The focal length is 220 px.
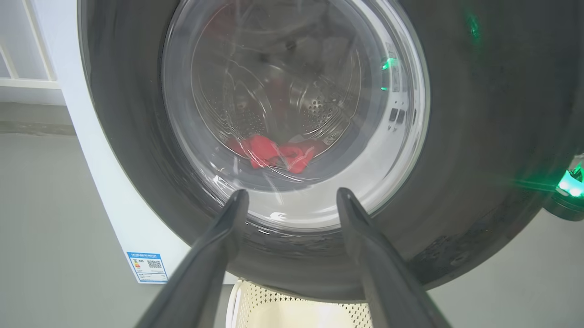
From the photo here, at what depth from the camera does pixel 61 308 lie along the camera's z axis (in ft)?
1.578

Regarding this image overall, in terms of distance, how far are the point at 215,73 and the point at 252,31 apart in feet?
0.272

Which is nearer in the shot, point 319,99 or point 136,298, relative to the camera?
point 319,99

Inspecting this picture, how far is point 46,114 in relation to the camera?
1.081m

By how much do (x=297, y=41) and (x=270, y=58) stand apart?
4.8 centimetres

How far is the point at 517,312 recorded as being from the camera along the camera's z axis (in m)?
0.599

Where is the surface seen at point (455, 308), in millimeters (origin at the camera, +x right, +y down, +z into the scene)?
(451, 357, 595)

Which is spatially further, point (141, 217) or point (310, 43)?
point (141, 217)

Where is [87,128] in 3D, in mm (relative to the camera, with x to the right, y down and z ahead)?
(-296, -74, 313)

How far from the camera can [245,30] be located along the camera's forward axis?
11.92 inches

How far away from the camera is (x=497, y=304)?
0.616m

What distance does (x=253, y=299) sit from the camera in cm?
51.8

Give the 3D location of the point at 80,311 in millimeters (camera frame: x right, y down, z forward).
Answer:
(-479, 303, 483)

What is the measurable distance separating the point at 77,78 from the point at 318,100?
33.9 cm

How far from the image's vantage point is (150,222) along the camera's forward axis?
42.2 centimetres

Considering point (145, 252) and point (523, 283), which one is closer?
point (145, 252)

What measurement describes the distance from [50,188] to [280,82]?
1018 millimetres

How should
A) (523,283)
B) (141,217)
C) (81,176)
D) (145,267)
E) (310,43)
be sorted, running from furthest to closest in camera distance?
(81,176) → (523,283) → (145,267) → (141,217) → (310,43)

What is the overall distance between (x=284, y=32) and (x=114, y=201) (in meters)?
0.401

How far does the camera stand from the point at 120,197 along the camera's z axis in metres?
0.384

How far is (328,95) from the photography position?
368 millimetres

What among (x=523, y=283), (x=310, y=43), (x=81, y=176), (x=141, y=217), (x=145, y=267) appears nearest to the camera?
(x=310, y=43)

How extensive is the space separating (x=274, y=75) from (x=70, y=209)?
2.825 ft
